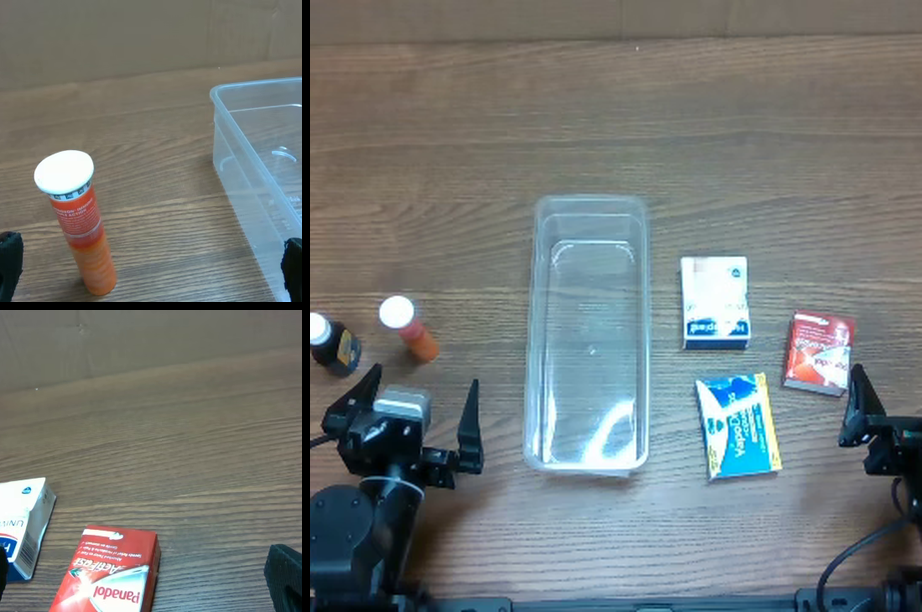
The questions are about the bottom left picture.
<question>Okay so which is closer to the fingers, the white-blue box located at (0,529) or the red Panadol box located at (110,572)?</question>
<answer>Measured against the white-blue box located at (0,529) and the red Panadol box located at (110,572), the gripper tips sit closer to the red Panadol box.</answer>
